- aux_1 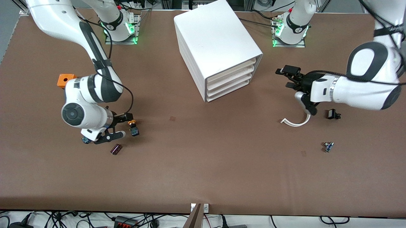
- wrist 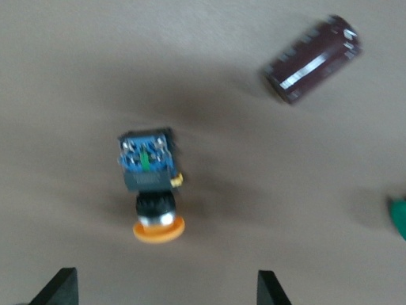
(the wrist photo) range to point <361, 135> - 223 mm
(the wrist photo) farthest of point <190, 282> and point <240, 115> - point <190, 282>
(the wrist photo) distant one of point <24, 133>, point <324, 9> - point <24, 133>
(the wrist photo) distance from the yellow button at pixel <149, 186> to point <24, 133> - 110 mm
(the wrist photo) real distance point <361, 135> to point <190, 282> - 183 mm
